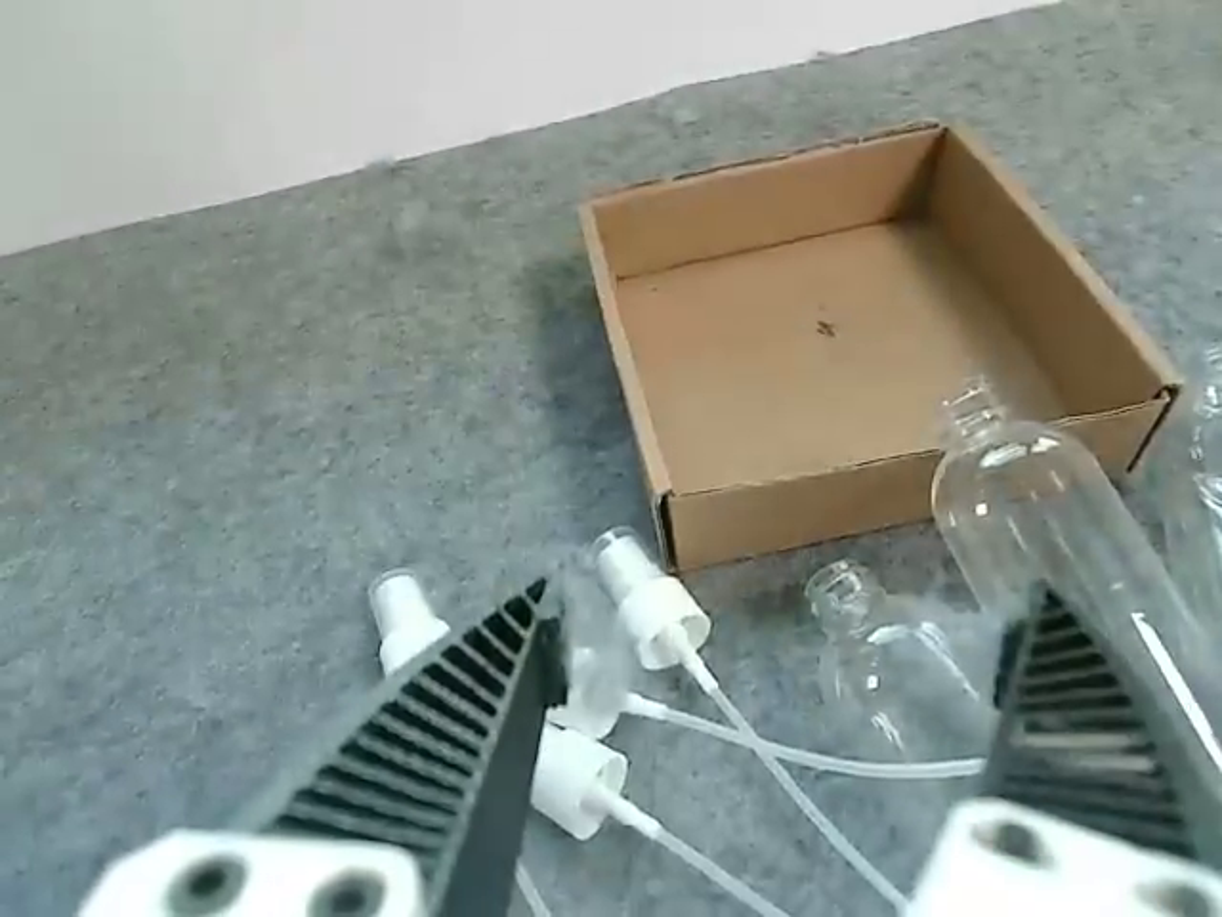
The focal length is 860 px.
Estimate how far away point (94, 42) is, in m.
0.383
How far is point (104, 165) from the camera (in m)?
0.422
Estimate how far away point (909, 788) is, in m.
0.221
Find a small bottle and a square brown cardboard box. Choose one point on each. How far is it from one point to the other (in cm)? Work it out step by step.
Small bottle: pixel (902, 702), depth ≈ 23.4 cm
Square brown cardboard box: pixel (799, 304), depth ≈ 33.5 cm
Difference across the image ≈ 12.6 cm
Depth difference = 33.5 - 23.4 = 10.1 cm
Total distance = sqrt(difference across the image^2 + depth difference^2) = sqrt(12.6^2 + 10.1^2) = 16.1 cm
